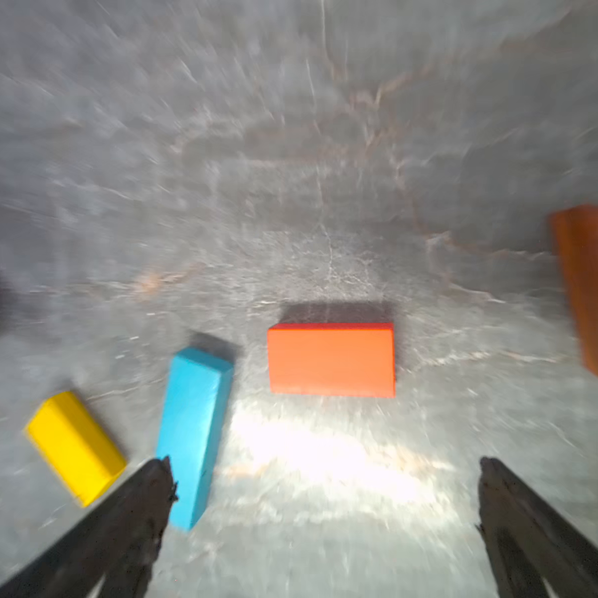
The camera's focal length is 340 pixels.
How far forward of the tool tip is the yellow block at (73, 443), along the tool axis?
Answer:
0.074 m
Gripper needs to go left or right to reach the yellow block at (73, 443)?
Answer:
left
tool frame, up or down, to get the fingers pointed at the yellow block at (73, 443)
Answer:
down
